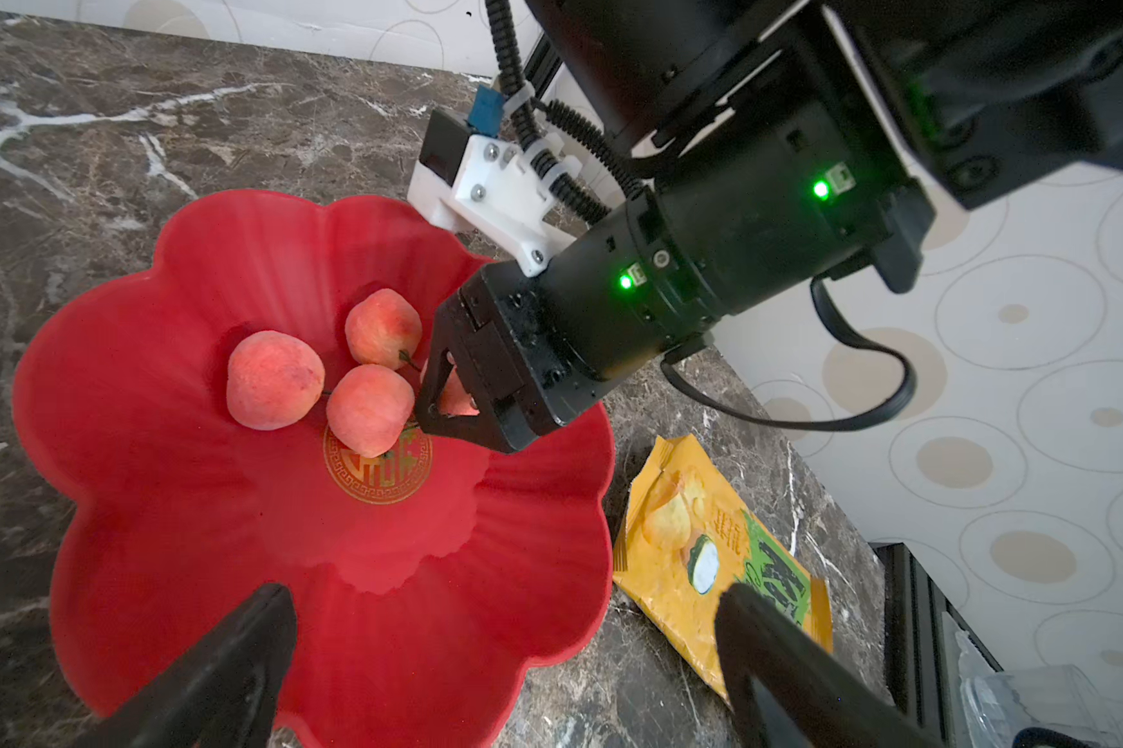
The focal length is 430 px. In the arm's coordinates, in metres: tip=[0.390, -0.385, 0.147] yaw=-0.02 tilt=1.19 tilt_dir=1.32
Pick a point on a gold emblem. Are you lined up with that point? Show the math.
Gold emblem: at (377, 474)
Going straight down, the gripper lands at: (366, 656)
Error right in the picture ≈ -0.004 m
Error up in the picture ≈ 0.078 m
Picture right, in the arm's axes = (cos(yaw), sin(yaw)) = (cos(-0.02), sin(-0.02)) = (1.000, -0.020)
Picture up, in the arm's axes = (-sin(yaw), cos(yaw)) = (0.020, 1.000)
Move = error right · picture right + error up · picture up = -0.004 · (1.000, -0.020) + 0.078 · (0.020, 1.000) = (-0.002, 0.078) m
Target = tip + move = (0.390, -0.385) + (-0.002, 0.078) = (0.388, -0.307) m
Length of the move = √((-0.002)² + 0.078²) = 0.078 m
Lined up (within 0.02 m)? 0.078 ≥ 0.02, so no
